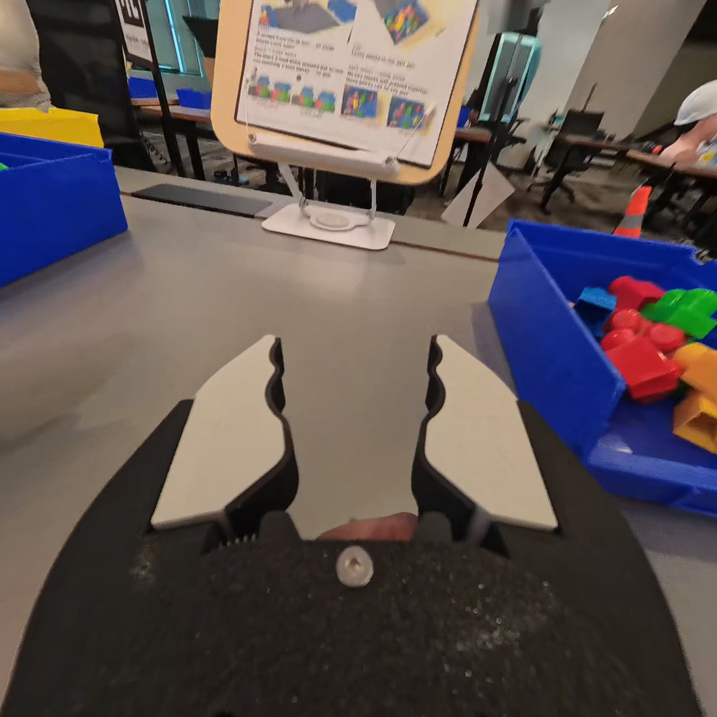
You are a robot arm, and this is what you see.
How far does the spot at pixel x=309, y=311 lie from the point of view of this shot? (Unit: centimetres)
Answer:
Around 35.2 cm.
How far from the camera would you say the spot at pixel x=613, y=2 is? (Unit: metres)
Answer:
About 4.397 m.
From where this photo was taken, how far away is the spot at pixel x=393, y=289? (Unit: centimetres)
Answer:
41.4 cm, roughly.
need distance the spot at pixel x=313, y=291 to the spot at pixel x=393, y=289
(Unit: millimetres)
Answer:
It comes to 111 mm.
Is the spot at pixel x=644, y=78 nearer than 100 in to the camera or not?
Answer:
No.
